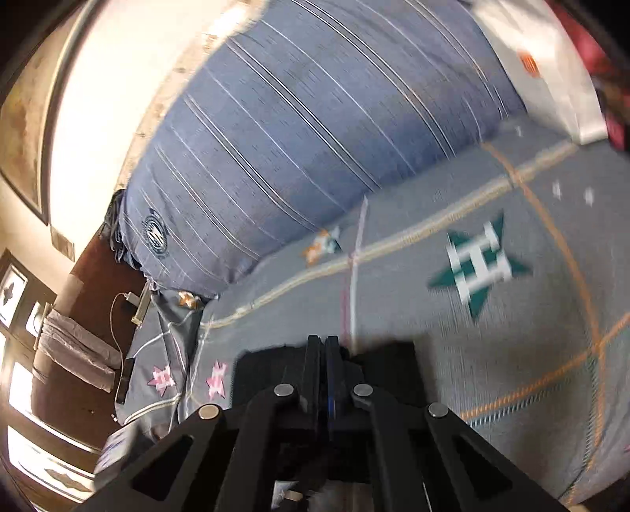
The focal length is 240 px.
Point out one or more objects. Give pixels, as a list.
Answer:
- charger cable (111, 325)

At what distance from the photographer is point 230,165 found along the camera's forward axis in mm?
433

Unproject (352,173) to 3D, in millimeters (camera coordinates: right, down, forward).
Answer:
(60, -180, 396)

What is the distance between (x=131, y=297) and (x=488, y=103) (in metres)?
1.125

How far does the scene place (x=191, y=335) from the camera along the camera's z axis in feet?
2.028

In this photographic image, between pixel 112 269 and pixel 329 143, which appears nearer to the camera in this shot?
pixel 329 143

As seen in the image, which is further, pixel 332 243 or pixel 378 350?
pixel 332 243

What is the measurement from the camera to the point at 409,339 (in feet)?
0.693

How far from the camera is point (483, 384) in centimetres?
14.4

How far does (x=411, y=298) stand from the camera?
0.232 metres

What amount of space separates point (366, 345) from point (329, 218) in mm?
299

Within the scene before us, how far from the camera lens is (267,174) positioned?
0.428 m

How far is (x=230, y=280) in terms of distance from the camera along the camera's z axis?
636mm

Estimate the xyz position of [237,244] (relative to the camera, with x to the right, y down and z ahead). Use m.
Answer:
(-0.188, -0.074, 0.546)

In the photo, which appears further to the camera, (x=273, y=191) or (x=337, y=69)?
(x=273, y=191)

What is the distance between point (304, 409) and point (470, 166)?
0.353 meters

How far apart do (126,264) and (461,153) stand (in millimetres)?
1108

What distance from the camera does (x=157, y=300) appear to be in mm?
673
